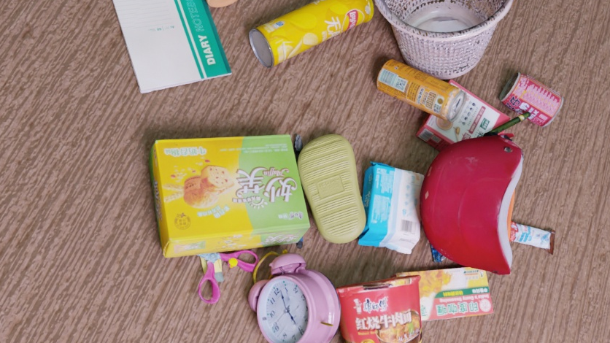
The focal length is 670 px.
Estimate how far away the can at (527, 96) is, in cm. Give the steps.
Opposite edges: (506, 83), (557, 113)
Physical span ≈ 10.7 cm
Span in pixels = sqrt((557 - 506)^2 + (113 - 83)^2) = 59 px
Distance = focal length * physical span / span in pixels = 670 * 10.7 / 59 = 121.5 cm
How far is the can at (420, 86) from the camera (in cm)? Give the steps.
Opposite edges: (379, 71), (461, 106)
Physical span ≈ 15.0 cm
Span in pixels = sqrt((461 - 379)^2 + (106 - 71)^2) = 89 px
Distance = focal length * physical span / span in pixels = 670 * 15.0 / 89 = 112.9 cm
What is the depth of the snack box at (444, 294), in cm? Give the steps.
Opposite edges: (396, 274), (492, 311)
Physical span ≈ 16.4 cm
Span in pixels = sqrt((492 - 396)^2 + (311 - 274)^2) = 103 px
Distance = focal length * physical span / span in pixels = 670 * 16.4 / 103 = 106.7 cm
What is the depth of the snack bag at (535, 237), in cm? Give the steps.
Opposite edges: (510, 232), (554, 242)
Physical span ≈ 7.7 cm
Span in pixels = sqrt((554 - 510)^2 + (242 - 232)^2) = 45 px
Distance = focal length * physical span / span in pixels = 670 * 7.7 / 45 = 114.6 cm
